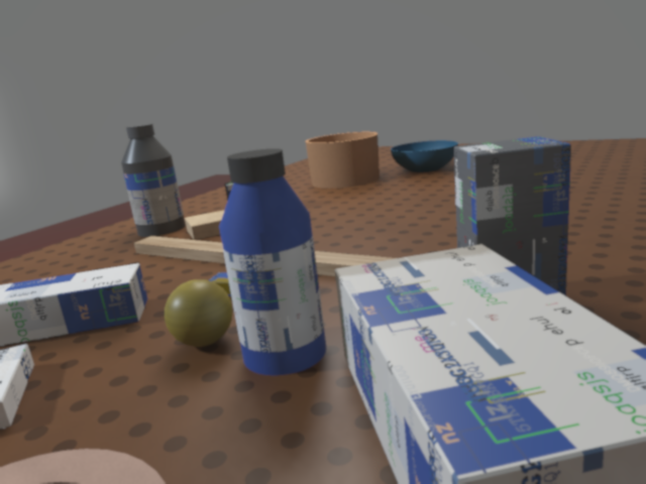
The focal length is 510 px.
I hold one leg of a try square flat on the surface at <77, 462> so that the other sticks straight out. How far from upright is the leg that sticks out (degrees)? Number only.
0
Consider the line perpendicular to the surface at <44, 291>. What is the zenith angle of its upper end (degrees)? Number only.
1
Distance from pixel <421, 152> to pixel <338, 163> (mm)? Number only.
124
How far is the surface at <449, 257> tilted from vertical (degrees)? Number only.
90
